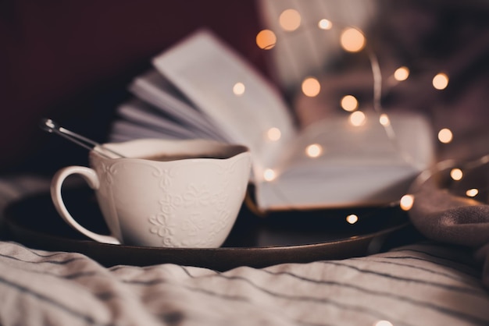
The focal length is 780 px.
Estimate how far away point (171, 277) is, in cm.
44.4
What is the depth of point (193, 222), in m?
0.478
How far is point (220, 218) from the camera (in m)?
0.487
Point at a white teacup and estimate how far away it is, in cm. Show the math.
Pixel: (163, 192)
Opposite edges: (52, 196), (246, 186)
Size in the image = sqrt((246 - 52)**2 + (196 - 186)**2) = 194 px
True size ~ 11.9 cm
Distance = focal length * true size / size in the image = 780 * 11.9 / 194 = 47.8 cm
